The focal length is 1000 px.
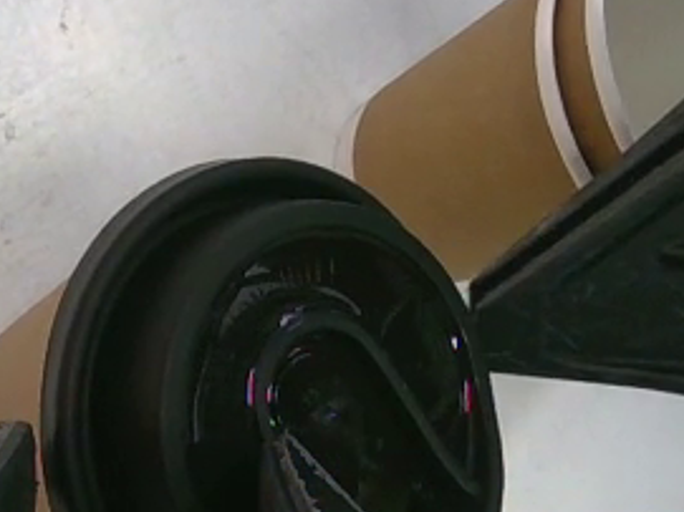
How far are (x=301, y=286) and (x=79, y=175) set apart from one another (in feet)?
0.385

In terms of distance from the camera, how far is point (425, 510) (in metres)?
0.169

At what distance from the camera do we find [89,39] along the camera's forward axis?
267mm

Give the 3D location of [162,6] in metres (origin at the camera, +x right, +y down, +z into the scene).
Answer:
(-0.051, -0.071, 0.285)

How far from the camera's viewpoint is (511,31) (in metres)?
0.257

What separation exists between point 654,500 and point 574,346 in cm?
22.7

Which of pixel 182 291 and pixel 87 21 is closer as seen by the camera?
pixel 182 291

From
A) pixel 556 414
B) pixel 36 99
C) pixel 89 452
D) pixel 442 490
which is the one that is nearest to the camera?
pixel 89 452

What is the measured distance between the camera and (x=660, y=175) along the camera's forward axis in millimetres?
175

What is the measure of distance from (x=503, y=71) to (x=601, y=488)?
0.174 metres

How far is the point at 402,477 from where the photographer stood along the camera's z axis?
6.58 inches

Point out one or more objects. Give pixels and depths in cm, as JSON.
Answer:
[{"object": "lid", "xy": [203, 455], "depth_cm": 14.2}]

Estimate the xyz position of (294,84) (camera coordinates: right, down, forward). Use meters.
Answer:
(-0.016, -0.052, 0.310)

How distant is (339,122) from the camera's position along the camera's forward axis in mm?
319

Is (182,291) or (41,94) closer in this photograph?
(182,291)

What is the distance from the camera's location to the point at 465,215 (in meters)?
0.284

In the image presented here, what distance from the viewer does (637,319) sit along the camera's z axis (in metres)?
0.177

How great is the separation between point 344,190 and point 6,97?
0.375 ft
